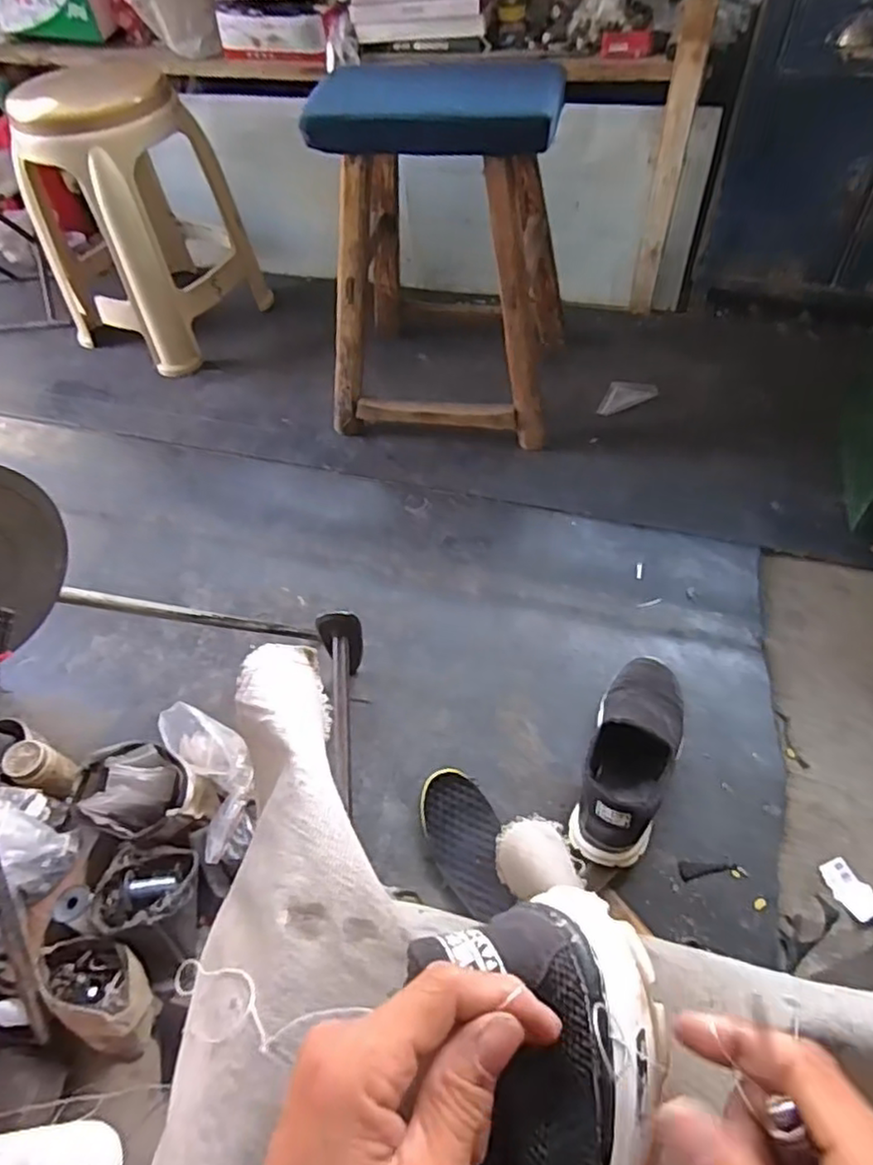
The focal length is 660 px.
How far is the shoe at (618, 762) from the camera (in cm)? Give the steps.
Edges: (656, 659), (601, 867)
Real size parallel to the image plane ≈ 25.1 cm
Size in pixels = √((656 − 601)² + (867 − 659)²) = 215 px
Distance = focal length × real size / size in pixels = 660 × 25.1 / 215 = 77.1 cm
